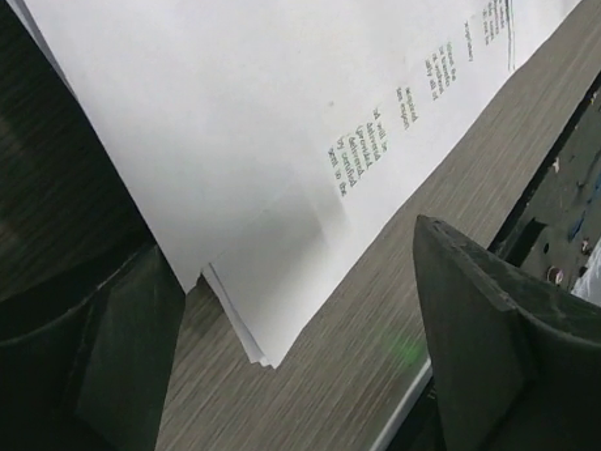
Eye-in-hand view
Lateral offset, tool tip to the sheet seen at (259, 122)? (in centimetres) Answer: Left by 1.0 cm
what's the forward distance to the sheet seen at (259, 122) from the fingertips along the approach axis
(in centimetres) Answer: 1.8 cm
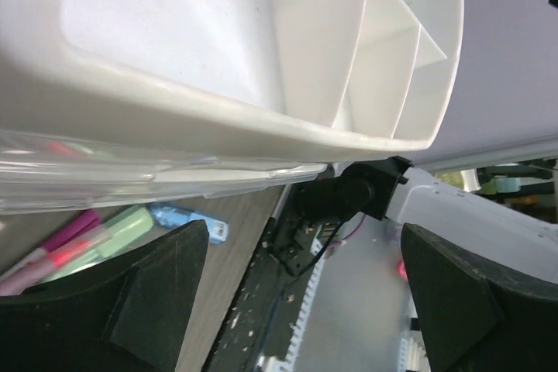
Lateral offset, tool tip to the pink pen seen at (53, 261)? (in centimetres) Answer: Left by 17.2 cm
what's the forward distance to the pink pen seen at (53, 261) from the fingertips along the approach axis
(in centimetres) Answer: 2.6 cm
